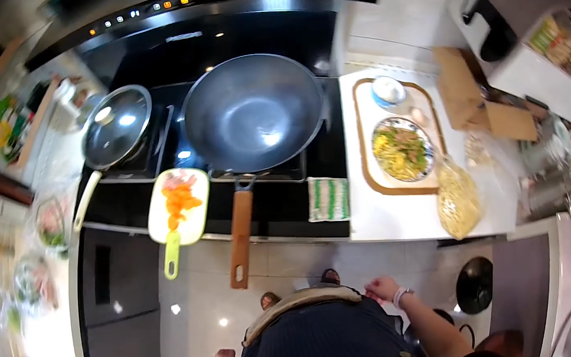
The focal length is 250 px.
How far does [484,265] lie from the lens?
3.788 ft

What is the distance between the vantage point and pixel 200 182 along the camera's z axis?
25.01 inches

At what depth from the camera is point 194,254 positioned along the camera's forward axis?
134.1 cm

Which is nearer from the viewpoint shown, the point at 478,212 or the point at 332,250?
the point at 478,212

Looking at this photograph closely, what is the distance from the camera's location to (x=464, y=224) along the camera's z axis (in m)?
0.55

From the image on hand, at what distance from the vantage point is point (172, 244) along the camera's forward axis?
58.7cm

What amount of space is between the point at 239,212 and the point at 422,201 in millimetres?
481

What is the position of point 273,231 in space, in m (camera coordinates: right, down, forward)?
(-0.036, 0.159, 0.745)

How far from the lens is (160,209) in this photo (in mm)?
610

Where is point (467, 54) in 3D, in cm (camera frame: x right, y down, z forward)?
(56.7, -40.7, 56.6)

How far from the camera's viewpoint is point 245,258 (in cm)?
41.9

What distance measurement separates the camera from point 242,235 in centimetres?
43.4

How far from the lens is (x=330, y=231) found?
0.79m

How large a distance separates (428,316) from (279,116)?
0.58 meters

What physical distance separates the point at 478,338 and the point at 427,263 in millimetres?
568

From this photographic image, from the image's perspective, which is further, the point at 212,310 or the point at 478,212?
the point at 212,310

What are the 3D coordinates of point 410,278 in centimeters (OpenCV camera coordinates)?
(72.2, 57.2, 124.1)

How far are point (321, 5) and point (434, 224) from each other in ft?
2.47

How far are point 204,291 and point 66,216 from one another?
921 mm

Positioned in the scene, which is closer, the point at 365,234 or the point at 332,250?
the point at 365,234

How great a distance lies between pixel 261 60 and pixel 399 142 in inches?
16.49
